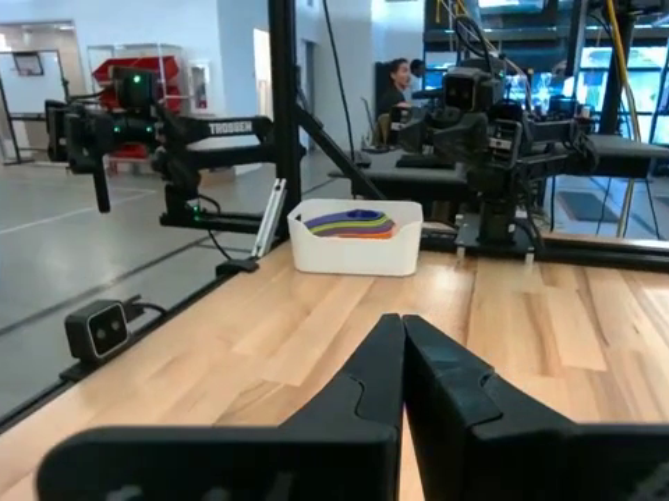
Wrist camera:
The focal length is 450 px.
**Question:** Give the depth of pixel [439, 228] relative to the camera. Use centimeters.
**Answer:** Its depth is about 86.8 cm.

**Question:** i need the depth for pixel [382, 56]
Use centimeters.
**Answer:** About 488.1 cm from the camera.

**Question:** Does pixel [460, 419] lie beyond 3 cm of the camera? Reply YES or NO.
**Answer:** YES

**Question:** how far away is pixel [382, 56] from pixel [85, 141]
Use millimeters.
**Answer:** About 4725 mm, straight-line.

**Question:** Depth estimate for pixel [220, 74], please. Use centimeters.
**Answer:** About 518.0 cm.

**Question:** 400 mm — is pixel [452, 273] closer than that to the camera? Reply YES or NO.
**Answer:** NO

